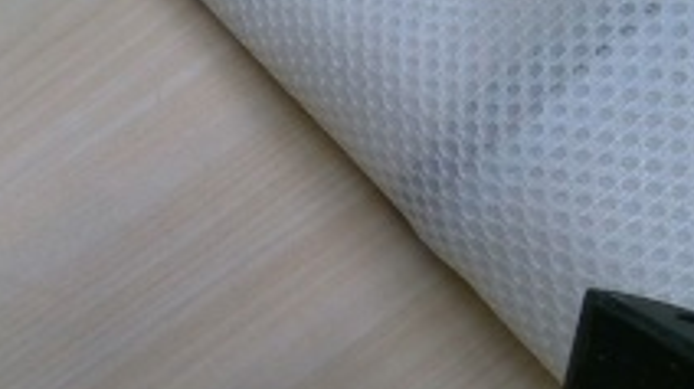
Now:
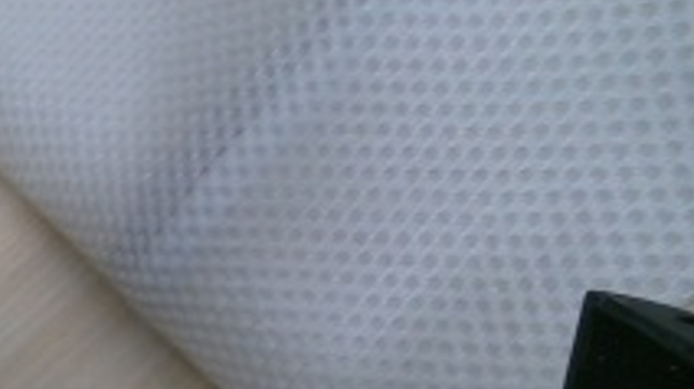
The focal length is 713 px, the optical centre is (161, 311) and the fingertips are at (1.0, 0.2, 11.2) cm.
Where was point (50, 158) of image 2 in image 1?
[355, 63]
